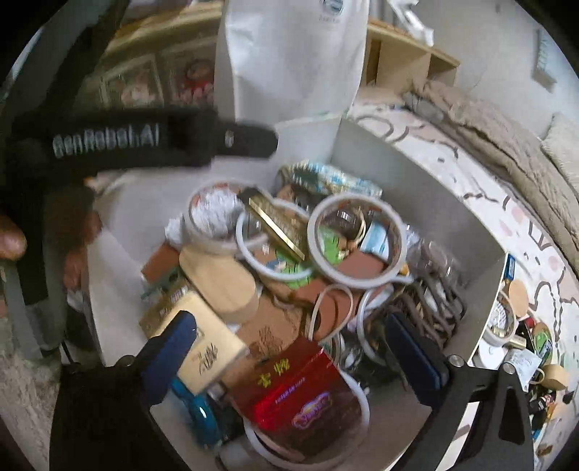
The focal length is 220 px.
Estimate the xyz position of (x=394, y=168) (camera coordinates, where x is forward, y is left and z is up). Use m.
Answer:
(0.232, -0.122, 0.095)

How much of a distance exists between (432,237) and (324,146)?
0.182 metres

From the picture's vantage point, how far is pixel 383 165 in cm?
24.3

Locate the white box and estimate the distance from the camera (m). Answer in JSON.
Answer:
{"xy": [427, 188], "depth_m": 0.209}

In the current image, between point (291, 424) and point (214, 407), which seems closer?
point (291, 424)

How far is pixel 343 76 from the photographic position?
11.96 inches

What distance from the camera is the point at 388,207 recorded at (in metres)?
0.208

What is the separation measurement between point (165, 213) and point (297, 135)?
0.169m

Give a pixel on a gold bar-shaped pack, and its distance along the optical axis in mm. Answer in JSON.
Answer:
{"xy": [279, 228], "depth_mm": 190}

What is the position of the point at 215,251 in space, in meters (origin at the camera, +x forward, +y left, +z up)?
(0.178, 0.063, -0.002)

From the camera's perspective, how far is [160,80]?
0.320 metres

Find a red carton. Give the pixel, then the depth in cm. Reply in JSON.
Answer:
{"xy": [293, 395], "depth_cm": 10.1}

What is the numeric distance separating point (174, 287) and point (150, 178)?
98 millimetres

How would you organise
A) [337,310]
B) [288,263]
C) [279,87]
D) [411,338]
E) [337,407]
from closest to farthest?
1. [411,338]
2. [337,407]
3. [337,310]
4. [288,263]
5. [279,87]

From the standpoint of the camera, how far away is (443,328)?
13.5 cm

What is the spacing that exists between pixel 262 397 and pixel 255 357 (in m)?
0.063

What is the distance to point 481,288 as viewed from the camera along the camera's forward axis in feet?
0.506

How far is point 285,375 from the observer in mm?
102

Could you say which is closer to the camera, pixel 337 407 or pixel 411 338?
pixel 411 338

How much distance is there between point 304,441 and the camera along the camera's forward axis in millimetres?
101
